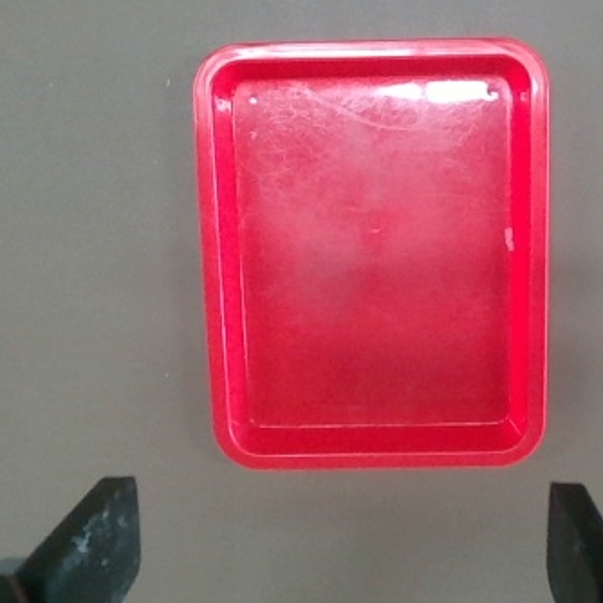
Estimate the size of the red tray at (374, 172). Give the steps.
Actual span ≈ 33.2 cm
Edge pixels: (371, 42), (371, 466)
Span in the image = 466 - 42 = 424 px
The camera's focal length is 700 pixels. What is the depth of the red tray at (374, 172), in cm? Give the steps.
Distance from the camera = focal length × actual span / span in the image = 700 × 33.2 / 424 = 54.8 cm
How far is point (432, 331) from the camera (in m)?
0.575
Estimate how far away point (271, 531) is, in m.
0.604
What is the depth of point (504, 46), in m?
0.519
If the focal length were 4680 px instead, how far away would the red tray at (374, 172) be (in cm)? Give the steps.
Distance from the camera = focal length × actual span / span in the image = 4680 × 33.2 / 424 = 366.5 cm
